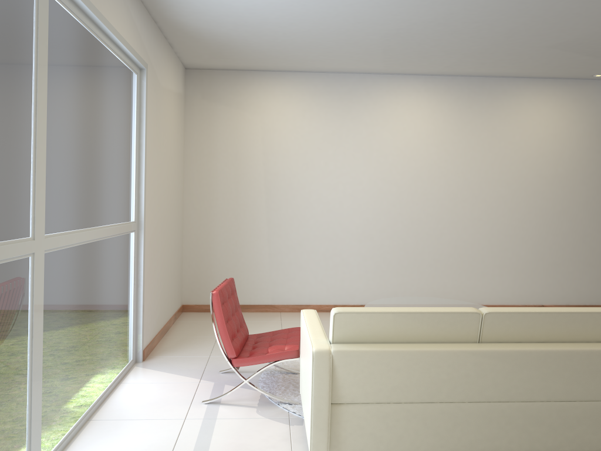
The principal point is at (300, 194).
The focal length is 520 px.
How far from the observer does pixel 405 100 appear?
6.98 meters

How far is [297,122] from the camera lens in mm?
6902

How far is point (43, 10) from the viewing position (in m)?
2.71

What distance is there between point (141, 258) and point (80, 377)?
4.83 feet

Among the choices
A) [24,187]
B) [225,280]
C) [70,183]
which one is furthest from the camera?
[225,280]

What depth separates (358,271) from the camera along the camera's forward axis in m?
6.93

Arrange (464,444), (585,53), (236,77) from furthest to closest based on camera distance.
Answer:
(236,77), (585,53), (464,444)

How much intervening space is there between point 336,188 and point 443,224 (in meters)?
1.52

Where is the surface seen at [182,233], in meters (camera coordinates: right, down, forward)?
(-1.54, 0.50, 6.78)

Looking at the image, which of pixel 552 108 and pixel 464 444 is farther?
pixel 552 108

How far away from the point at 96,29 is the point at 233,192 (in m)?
3.53

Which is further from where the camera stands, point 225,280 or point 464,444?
point 225,280

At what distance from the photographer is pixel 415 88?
7.00 m

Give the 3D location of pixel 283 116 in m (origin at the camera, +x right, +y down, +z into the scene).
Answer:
(-0.23, -1.04, 6.89)

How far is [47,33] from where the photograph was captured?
9.05 feet

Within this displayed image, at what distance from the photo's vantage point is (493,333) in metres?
2.72

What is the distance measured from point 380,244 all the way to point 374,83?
7.07ft

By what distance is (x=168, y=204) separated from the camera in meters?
5.79

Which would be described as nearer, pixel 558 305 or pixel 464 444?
pixel 464 444

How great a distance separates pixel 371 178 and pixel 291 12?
112 inches

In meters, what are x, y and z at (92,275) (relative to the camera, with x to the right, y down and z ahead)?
(-1.42, 0.55, 3.54)

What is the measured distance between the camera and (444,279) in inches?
275

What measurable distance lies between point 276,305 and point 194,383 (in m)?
2.73
